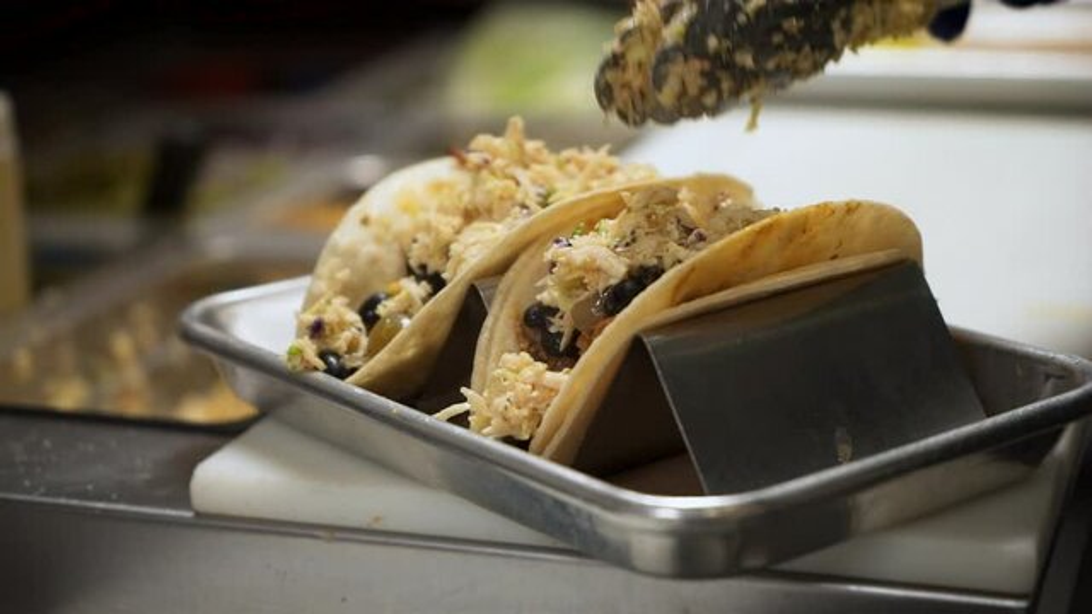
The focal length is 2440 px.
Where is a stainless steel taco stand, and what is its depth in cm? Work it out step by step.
Position in the image: (787, 381)
Edges: (592, 425), (951, 340)
Apparent size = sqrt((951 - 592)^2 + (425 - 340)^2) = 369 px
Physical size ≈ 9.5 cm
Depth = focal length * physical size / apparent size = 2440 * 9.5 / 369 = 62.8 cm
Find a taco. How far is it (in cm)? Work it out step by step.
Position in the image: (635, 285)
Edges: (437, 415), (891, 207)
Apparent size = sqrt((891 - 437)^2 + (415 - 207)^2) = 499 px
Physical size ≈ 13.3 cm
Depth = focal length * physical size / apparent size = 2440 * 13.3 / 499 = 65.0 cm
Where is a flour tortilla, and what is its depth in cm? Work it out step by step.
Position in the image: (679, 289)
Edges: (475, 388), (891, 207)
Apparent size = sqrt((891 - 475)^2 + (388 - 207)^2) = 454 px
Physical size ≈ 11.9 cm
Depth = focal length * physical size / apparent size = 2440 * 11.9 / 454 = 64.0 cm
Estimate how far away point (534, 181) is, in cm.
73.7
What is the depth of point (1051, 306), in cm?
85.6
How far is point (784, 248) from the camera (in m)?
0.646
